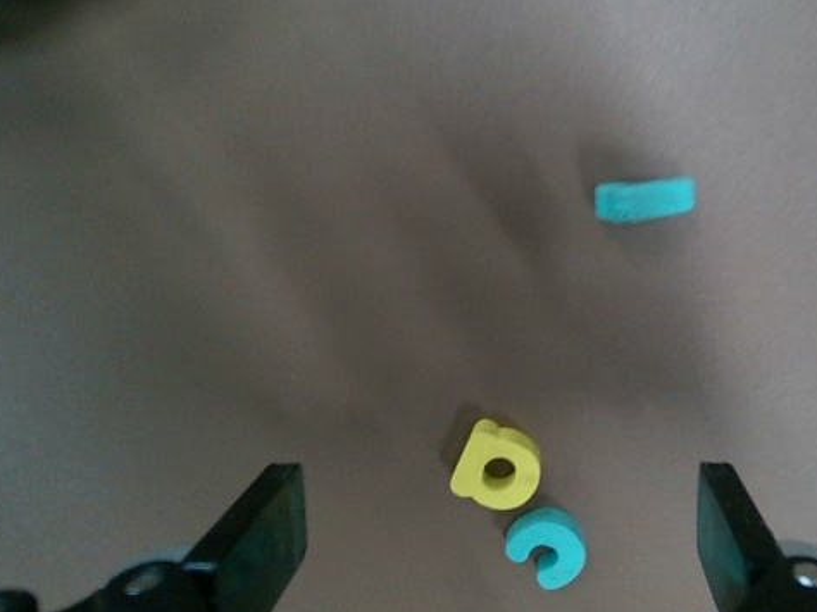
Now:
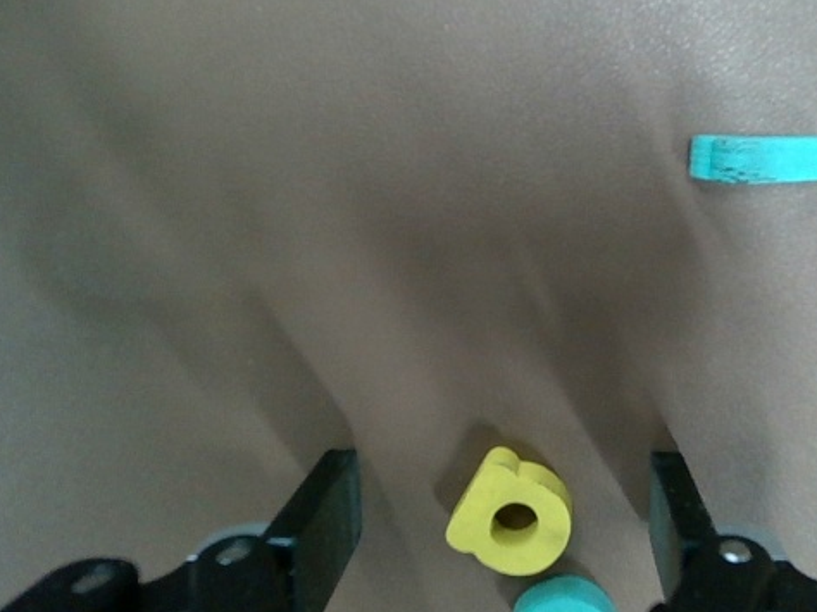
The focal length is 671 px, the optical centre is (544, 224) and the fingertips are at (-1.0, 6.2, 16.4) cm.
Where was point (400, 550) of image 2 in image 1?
[417, 499]
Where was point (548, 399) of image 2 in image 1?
[515, 381]
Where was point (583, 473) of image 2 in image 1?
[548, 431]
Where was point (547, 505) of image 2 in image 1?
[521, 458]
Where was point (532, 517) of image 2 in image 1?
[511, 467]
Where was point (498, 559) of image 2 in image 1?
[490, 499]
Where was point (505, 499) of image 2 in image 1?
[490, 455]
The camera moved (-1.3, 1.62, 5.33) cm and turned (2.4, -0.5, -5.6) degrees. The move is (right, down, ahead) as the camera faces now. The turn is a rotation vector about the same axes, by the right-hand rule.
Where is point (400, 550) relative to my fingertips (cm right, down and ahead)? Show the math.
Match in image 1: (417, 499)
Lens distortion: small
With the camera's turn undone = (417, 499) rotated by (-2.4, 0.5, 5.6) degrees = (393, 518)
Shift in y = 518 - 550 = -32 px
Pixels from centre = 518 - 224 = 294 px
Depth = (focal length * move down - pixels from centre * move ahead) / shift = (671 * 1.62 - 294 * 5.33) / (-32) = (1087.02 - 1567.02) / (-32) = -480 / (-32) = 15.0 cm
Right of the camera = (x - centre x) * depth / focal length = (400 - 544) * 15.0 / 671 = -3.2 cm
Down from the camera = (y - centre y) * depth / focal length = (550 - 224) * 15.0 / 671 = 7.3 cm
Offset = (right, down, depth) - fingertips = (-3.2, 7.3, 15.0) - (-1.0, 6.2, 16.4) = (-2.2, 1.1, -1.4) cm
Between the fingers? maybe
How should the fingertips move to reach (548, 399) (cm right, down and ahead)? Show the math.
Match in image 1: (515, 381)
Lens distortion: small
With the camera's turn undone = (515, 381) rotated by (-2.4, 0.5, 5.6) degrees = (504, 407)
Shift in x = 504 - 548 = -44 px
Pixels from centre = 504 - 544 = -40 px
Depth = (focal length * move right - pixels from centre * move ahead) / shift = (671 * (-1.3) - (-40) * 5.33) / (-44) = (-872.3 - (-213.2)) / (-44) = -659.1 / (-44) = 15.0 cm
Right of the camera = (x - centre x) * depth / focal length = (548 - 544) * 15.0 / 671 = 0.1 cm
Down from the camera = (y - centre y) * depth / focal length = (399 - 224) * 15.0 / 671 = 3.9 cm
Offset = (right, down, depth) - fingertips = (0.1, 3.9, 15.0) - (-1.0, 6.2, 16.4) = (1.1, -2.3, -1.4) cm
Between the fingers? no
